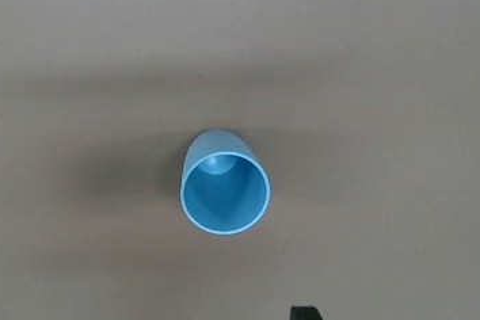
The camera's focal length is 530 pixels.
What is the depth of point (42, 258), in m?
0.59
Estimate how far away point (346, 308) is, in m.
0.61
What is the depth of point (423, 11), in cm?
51.4
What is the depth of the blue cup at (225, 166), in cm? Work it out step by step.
Actual size ≈ 10.2 cm
Opposite edges: (225, 130), (225, 233)
Apparent size = 233 − 130 = 103 px
Depth = focal length × actual size / apparent size = 530 × 10.2 / 103 = 52.5 cm
